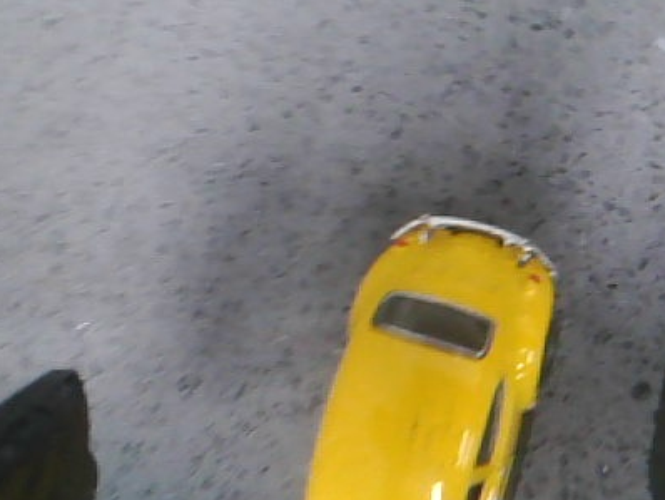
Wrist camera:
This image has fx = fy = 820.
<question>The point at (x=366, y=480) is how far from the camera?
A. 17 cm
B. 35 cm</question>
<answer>A. 17 cm</answer>
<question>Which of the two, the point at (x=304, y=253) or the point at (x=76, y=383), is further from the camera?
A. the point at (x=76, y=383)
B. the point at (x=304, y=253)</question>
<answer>B. the point at (x=304, y=253)</answer>
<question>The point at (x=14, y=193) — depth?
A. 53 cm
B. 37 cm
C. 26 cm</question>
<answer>C. 26 cm</answer>
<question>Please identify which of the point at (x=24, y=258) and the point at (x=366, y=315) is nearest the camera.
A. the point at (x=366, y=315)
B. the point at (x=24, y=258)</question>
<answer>A. the point at (x=366, y=315)</answer>
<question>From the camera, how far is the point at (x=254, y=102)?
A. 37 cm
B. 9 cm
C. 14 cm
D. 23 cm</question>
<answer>D. 23 cm</answer>
